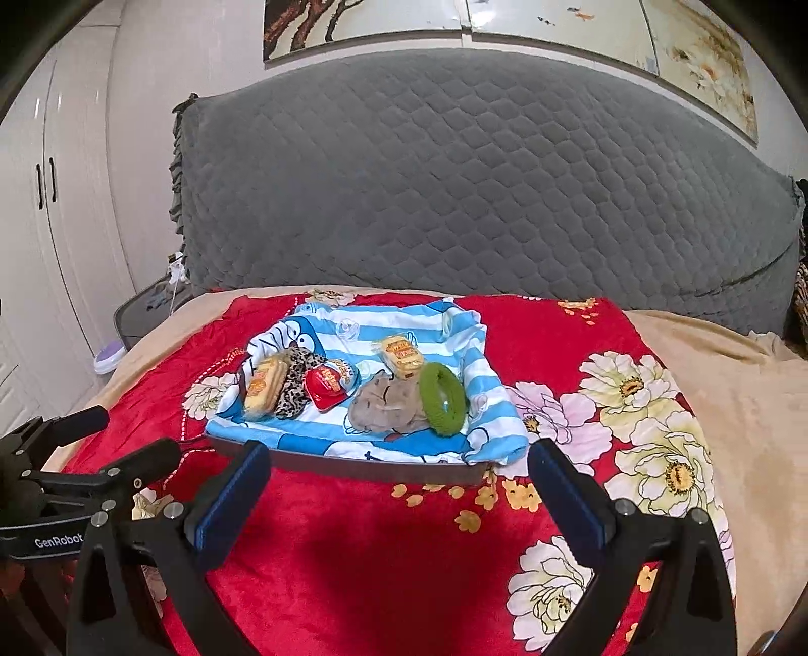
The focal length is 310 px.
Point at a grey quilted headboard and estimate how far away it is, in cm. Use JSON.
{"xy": [453, 171], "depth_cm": 54.3}
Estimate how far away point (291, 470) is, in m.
0.29
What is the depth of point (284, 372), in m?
0.37
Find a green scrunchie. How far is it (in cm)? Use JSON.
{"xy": [436, 379], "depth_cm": 31.4}
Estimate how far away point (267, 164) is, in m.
0.58
